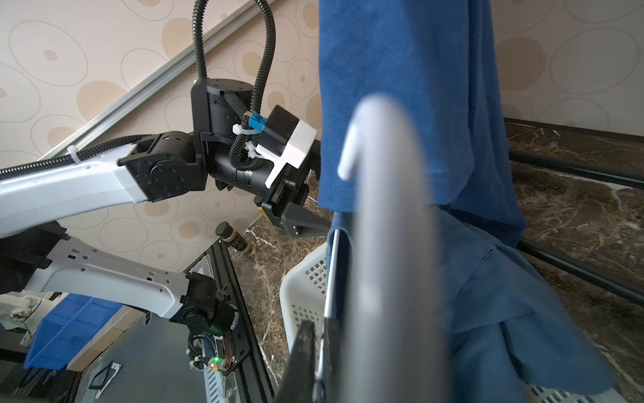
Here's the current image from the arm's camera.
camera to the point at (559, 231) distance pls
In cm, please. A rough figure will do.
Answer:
35 cm
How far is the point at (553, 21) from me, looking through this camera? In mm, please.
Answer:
394 mm
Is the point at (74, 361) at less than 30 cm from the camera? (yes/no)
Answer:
No
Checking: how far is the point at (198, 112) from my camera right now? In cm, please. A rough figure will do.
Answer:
26 cm
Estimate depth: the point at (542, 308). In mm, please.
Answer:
216 mm
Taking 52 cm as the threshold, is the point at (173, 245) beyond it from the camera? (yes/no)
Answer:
Yes
